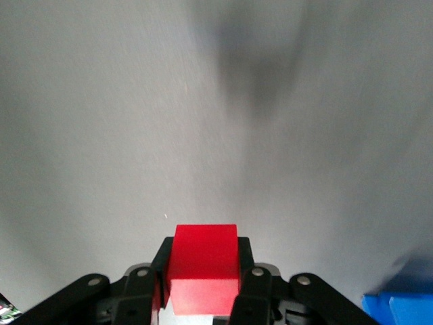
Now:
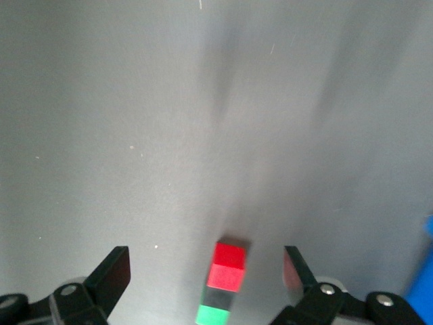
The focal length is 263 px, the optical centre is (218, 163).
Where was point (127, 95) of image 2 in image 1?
[128, 257]
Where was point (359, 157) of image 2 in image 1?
hidden
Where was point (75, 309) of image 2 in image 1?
on the gripper
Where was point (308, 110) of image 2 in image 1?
[256, 258]
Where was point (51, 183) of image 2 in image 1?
hidden
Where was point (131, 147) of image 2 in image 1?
hidden
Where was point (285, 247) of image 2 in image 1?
on the gripper
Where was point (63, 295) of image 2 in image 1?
on the gripper
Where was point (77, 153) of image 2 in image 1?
hidden
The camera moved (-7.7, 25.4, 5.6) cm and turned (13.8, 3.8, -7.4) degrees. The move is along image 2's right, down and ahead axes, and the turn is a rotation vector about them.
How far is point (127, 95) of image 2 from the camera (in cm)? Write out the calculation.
In image 1: (128, 257)
Lens distortion: small
Corrected for the turn = (128, 257) rotated by (-13.8, -3.8, 7.4) degrees = (78, 324)
Shift in y = 324 - 95 = 229 px
Pixels from centre = 324 - 163 = 161 px
Depth = (focal length · move down - pixels from centre · move ahead) / shift = (263 · 25.4 - 161 · 5.6) / 229 = (6680.2 - 901.6) / 229 = 5778.6 / 229 = 25.2 cm
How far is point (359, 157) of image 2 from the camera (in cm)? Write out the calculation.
In image 1: hidden, so can't triangulate
Estimated depth ≈ 25.9 cm
